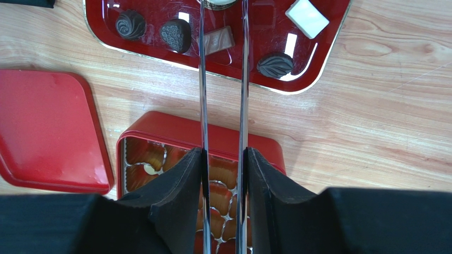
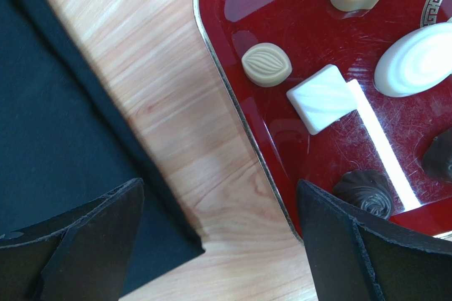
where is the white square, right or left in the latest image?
right
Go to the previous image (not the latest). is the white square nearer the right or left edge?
right
